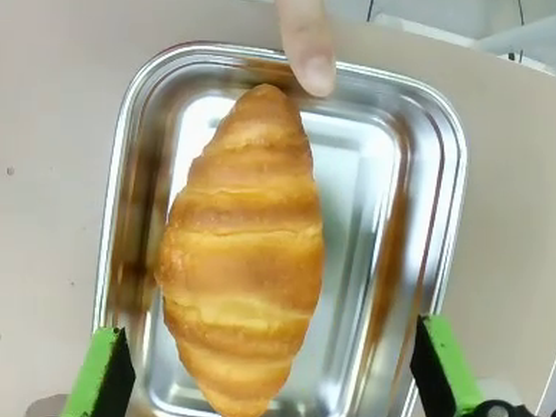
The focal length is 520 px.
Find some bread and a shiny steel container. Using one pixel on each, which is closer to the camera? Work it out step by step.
Bread: pixel (239, 271), depth ~ 18.7 cm
Shiny steel container: pixel (385, 138), depth ~ 22.7 cm
Depths: 18.7 < 22.7
Closer: bread
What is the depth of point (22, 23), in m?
0.22
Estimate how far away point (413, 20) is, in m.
1.08
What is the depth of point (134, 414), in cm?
23.1
